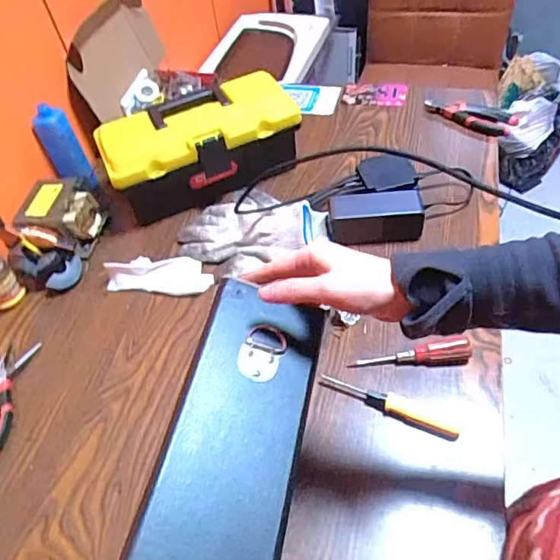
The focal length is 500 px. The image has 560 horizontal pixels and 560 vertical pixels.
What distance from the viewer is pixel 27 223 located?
26.92 inches

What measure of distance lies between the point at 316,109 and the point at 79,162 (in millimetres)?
431

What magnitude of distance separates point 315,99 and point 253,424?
2.420 feet

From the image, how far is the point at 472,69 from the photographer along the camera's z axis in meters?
1.48

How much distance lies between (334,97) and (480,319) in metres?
0.69

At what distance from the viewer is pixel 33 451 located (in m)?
0.56

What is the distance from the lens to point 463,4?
1.30 metres

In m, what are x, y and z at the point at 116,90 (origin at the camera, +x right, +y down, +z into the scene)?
(-0.286, -0.331, 0.883)

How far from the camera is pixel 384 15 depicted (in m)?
1.34

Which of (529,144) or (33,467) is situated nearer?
(33,467)

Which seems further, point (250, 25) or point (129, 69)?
point (250, 25)

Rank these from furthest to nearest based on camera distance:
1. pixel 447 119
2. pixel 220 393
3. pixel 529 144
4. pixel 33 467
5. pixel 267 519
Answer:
1. pixel 529 144
2. pixel 447 119
3. pixel 33 467
4. pixel 220 393
5. pixel 267 519

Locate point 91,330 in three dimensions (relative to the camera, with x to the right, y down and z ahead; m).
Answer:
(-0.248, 0.067, 0.665)

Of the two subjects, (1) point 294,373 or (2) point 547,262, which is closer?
(2) point 547,262

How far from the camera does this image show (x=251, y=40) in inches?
50.86

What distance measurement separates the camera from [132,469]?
1.771 feet

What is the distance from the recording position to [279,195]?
2.659 feet

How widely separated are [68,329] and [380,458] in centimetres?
42.8

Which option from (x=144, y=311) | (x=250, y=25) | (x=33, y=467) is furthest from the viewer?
(x=250, y=25)

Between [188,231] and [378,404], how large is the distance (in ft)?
1.19

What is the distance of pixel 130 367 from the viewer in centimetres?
62.5

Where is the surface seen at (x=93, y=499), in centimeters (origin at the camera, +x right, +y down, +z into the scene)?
(-19.1, 22.6, 52.0)

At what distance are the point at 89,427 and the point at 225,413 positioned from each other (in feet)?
0.97
